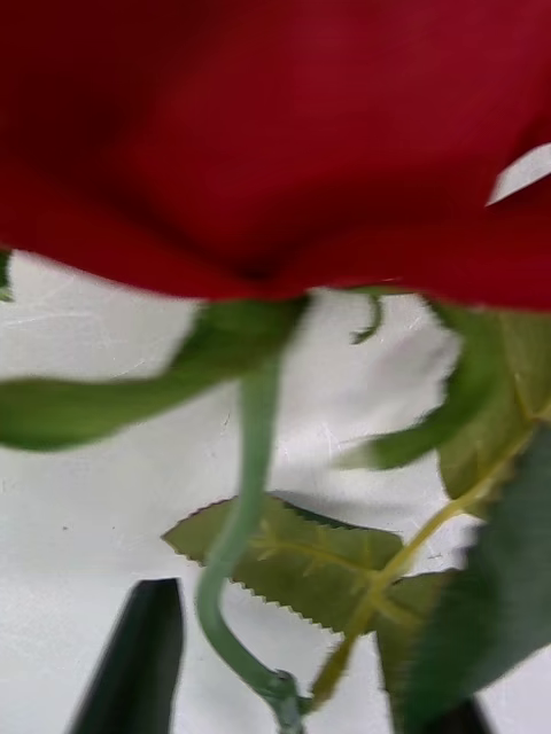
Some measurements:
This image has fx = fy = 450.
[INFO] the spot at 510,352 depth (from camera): 9.3 cm
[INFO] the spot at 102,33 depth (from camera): 7.5 cm
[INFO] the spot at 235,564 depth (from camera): 11.4 cm
